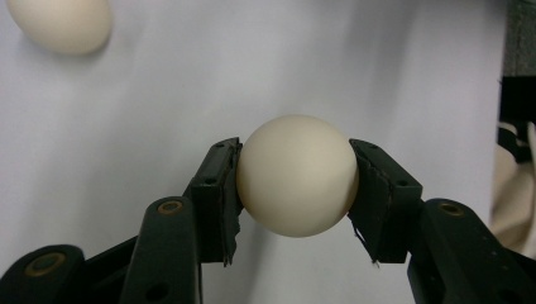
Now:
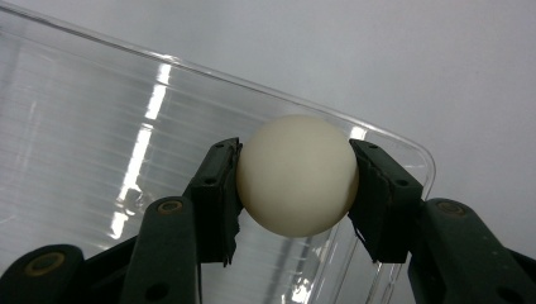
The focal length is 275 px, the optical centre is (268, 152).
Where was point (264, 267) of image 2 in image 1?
out of view
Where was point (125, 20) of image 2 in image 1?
out of view
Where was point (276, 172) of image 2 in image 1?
moved
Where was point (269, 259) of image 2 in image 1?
out of view
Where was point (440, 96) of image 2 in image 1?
out of view
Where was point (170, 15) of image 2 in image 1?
out of view
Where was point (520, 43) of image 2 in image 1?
out of view
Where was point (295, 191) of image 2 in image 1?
moved
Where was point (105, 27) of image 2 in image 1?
out of view
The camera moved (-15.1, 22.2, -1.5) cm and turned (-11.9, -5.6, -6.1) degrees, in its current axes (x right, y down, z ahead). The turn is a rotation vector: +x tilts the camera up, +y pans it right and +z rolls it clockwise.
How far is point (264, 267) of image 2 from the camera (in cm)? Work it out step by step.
In image 1: out of view, so can't triangulate
Depth by eye ≈ 18.3 cm
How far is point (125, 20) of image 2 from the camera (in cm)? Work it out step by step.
In image 1: out of view, so can't triangulate
Depth by eye ≈ 16.7 cm
